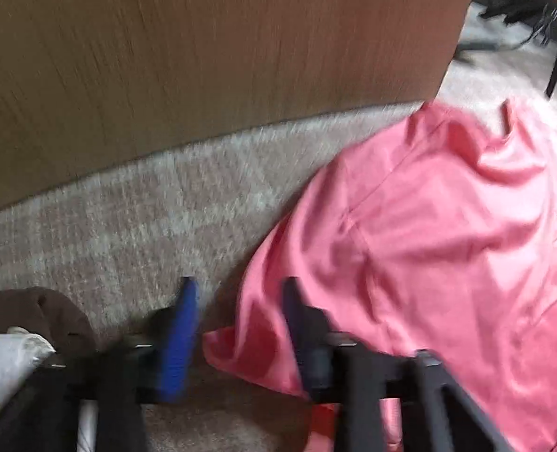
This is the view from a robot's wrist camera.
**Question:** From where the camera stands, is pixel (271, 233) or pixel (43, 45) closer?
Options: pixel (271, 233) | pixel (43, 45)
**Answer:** pixel (43, 45)

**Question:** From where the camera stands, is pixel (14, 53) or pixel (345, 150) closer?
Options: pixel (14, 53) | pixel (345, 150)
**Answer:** pixel (14, 53)

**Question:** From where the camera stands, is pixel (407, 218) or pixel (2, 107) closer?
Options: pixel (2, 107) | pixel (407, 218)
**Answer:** pixel (2, 107)

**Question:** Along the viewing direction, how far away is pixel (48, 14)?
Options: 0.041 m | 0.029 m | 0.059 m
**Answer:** 0.059 m

